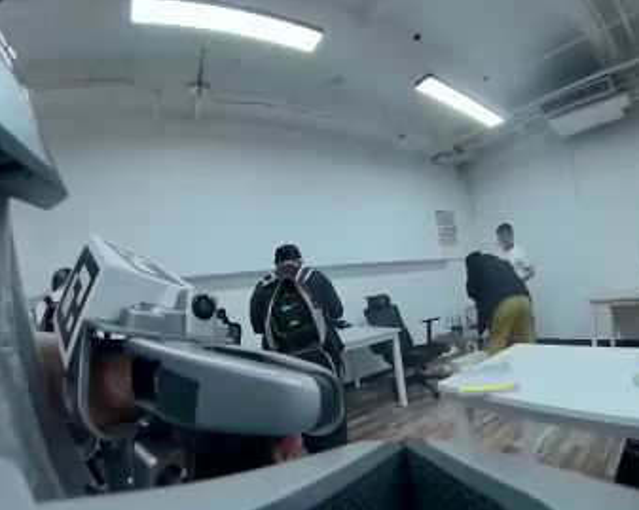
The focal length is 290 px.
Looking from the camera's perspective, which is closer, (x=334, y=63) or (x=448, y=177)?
(x=334, y=63)

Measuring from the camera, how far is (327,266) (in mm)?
3301

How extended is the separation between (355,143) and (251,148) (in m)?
1.374

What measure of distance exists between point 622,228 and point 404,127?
10.329 ft

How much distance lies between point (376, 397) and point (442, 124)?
3729 millimetres

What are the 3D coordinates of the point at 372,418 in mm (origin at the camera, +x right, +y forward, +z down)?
(424, 2307, 1478)

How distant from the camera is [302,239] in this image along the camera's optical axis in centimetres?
325.0

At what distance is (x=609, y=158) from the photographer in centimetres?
241.0

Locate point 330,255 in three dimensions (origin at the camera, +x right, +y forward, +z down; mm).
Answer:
(128, 3349, -2)

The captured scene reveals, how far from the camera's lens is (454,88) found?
2310 mm

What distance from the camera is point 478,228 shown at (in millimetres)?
4366

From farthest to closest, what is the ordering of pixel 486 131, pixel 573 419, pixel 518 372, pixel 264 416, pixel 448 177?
pixel 448 177 > pixel 486 131 > pixel 518 372 > pixel 573 419 > pixel 264 416

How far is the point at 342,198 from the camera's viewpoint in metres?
3.546

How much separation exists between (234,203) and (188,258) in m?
0.709

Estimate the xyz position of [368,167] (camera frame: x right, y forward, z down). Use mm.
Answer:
(623, 3800, -1183)

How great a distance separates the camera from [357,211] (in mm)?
3602

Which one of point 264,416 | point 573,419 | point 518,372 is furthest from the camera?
point 518,372

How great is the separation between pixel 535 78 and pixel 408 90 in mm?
1612

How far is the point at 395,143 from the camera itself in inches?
155.85

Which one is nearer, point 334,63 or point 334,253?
point 334,63

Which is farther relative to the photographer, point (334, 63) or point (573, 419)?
point (334, 63)

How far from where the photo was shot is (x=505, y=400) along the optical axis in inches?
24.79

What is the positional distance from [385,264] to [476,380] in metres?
2.920
